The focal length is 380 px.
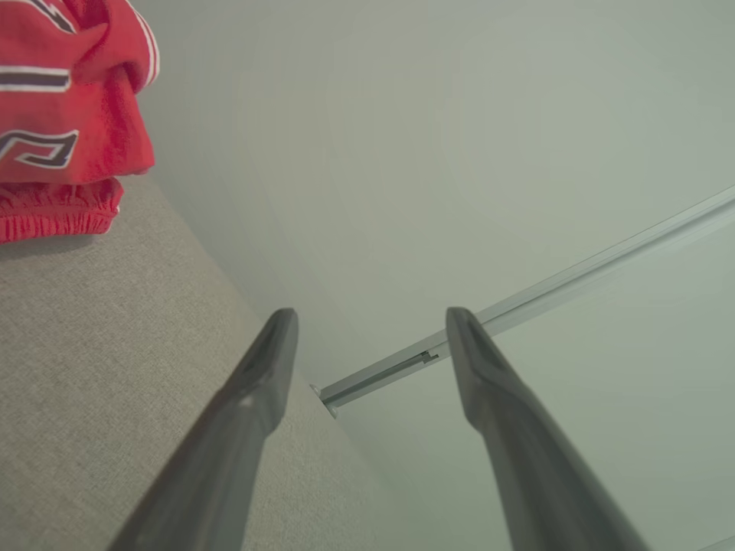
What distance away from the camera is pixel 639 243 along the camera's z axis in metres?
0.67

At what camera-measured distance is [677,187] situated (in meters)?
0.63

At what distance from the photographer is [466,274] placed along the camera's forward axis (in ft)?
2.34

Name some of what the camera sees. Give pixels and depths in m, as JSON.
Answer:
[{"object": "garment", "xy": [3, 130], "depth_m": 0.132}]

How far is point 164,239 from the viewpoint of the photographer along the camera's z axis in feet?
1.14

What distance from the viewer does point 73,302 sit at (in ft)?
0.72

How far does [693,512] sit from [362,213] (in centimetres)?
112.0

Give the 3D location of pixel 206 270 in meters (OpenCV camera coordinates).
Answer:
(-0.164, -0.005, 0.388)

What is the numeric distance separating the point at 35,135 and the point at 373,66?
54.0 cm

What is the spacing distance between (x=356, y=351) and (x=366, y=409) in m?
0.14

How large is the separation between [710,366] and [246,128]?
1.03 meters

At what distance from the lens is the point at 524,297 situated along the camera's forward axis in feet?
2.39

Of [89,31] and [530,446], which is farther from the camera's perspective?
[89,31]

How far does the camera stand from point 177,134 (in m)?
0.62

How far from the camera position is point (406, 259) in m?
0.70

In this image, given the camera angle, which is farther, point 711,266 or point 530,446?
point 711,266

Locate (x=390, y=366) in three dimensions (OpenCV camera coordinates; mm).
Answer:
(45, 187, 789)

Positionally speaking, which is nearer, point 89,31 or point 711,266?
point 89,31
